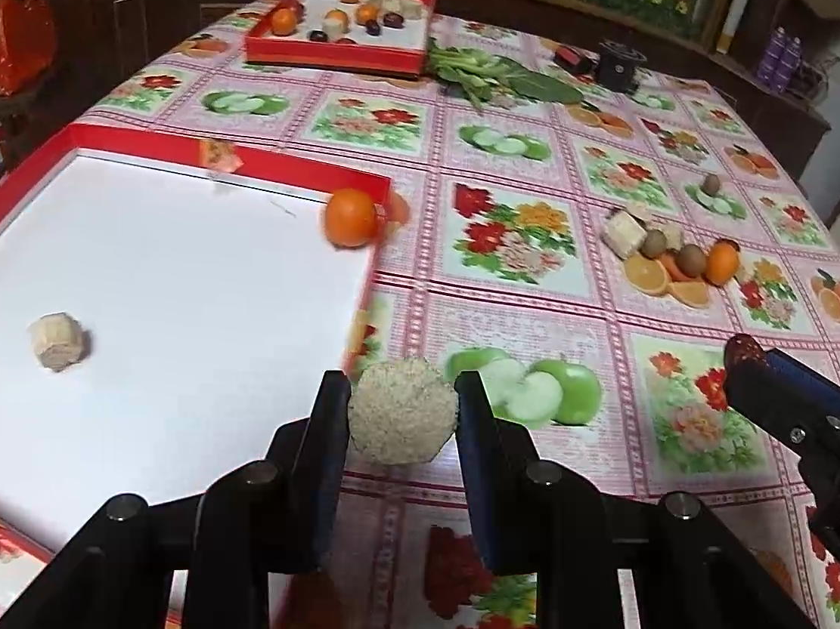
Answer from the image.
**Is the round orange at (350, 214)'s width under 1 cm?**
no

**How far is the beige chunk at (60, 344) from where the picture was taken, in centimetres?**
approximately 16.1 cm

